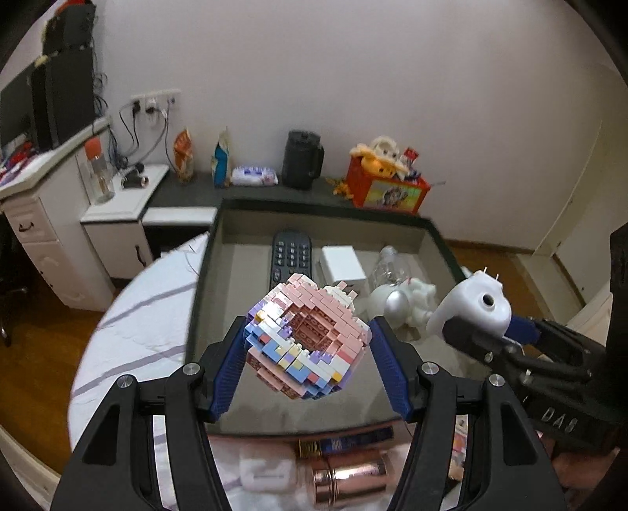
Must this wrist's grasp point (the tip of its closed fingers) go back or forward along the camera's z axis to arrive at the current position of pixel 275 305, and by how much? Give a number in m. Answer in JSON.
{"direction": "back", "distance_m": 0.031}

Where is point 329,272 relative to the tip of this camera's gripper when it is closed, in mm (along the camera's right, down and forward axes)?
(22, -20, 125)

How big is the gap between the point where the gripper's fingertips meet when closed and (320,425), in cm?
10.7

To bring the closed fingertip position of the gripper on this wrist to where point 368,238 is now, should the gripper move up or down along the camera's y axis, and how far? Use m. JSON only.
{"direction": "up", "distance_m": 0.061}

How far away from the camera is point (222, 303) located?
227mm

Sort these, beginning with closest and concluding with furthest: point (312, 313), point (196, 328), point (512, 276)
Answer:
point (312, 313) < point (196, 328) < point (512, 276)

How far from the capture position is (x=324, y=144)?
991 millimetres

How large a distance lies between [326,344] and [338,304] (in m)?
0.019

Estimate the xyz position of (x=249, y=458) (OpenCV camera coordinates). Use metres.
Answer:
(-0.042, 0.144, 0.127)

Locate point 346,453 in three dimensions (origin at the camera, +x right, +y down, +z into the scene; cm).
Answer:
(2.9, 14.5, 13.5)

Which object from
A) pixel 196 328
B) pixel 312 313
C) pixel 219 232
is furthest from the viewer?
pixel 219 232

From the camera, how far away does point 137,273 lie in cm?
87.4

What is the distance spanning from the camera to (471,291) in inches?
4.74

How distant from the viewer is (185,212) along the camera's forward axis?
77.7 cm

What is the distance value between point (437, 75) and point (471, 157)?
0.552 meters

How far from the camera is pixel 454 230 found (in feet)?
5.014

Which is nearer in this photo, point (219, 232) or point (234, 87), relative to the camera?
point (219, 232)

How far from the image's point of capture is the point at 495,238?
1.671m

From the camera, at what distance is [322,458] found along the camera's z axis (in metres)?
0.131

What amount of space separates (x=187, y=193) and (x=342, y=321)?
93.8 cm

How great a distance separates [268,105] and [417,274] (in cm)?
88.0

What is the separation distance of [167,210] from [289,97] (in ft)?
2.119

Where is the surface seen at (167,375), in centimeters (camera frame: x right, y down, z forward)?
(-12.2, 10.1, 16.7)

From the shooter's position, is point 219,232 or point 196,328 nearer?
point 196,328

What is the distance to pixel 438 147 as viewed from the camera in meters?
1.034

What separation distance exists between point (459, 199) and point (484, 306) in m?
1.532

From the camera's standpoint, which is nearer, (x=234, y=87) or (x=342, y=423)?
(x=342, y=423)
